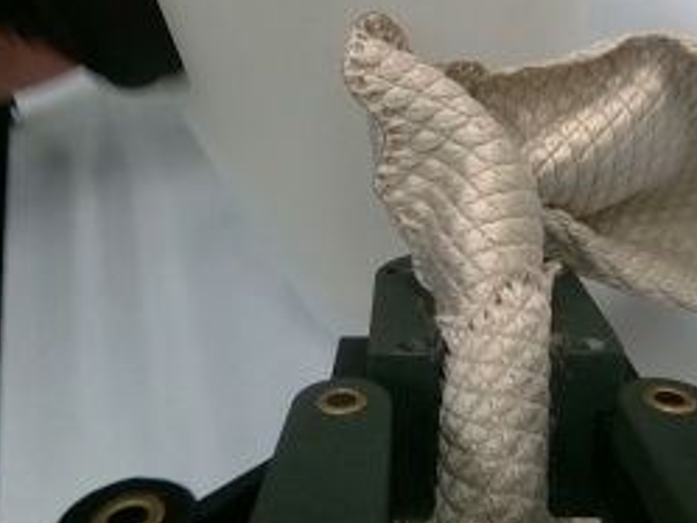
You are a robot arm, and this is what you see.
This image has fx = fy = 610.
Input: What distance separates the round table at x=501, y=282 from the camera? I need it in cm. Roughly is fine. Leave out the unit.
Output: not visible
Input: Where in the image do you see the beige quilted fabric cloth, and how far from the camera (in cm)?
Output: x=558, y=202, 10cm
